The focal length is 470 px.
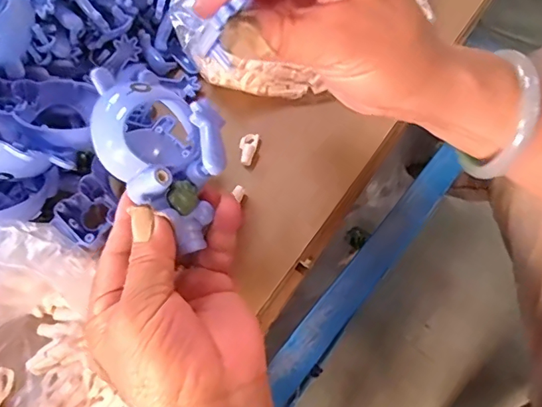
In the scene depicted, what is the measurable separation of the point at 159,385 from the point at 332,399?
54.7 centimetres

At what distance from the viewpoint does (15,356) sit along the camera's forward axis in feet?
0.888

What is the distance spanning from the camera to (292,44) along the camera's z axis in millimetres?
206

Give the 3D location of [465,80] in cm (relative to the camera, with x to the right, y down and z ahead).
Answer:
(9.3, -5.9, 22.6)

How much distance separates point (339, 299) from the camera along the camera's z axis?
0.994ft

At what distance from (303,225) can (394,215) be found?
7.3 cm

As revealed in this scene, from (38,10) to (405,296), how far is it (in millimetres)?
619

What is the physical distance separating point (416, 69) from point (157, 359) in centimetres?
16.9

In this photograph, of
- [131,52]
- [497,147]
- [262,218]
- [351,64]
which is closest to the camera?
[351,64]

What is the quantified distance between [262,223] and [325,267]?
103mm

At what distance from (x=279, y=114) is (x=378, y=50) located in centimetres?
13.7

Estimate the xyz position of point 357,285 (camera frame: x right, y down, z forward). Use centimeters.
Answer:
(5.8, 5.5, 31.3)

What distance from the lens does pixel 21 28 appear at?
0.987 feet

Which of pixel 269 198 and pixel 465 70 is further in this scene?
pixel 269 198

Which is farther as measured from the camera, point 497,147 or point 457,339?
point 457,339

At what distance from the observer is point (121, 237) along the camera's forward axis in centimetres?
23.4

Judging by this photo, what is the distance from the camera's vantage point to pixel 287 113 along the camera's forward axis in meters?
0.333

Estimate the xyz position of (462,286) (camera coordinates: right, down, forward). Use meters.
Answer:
(0.294, 0.128, 0.723)

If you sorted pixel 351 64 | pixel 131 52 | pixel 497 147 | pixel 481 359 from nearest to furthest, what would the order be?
pixel 351 64 → pixel 497 147 → pixel 131 52 → pixel 481 359

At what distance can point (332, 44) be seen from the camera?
7.95 inches

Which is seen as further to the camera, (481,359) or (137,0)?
(481,359)

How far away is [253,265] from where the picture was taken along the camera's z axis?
0.962 feet

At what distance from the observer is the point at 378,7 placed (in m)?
0.200
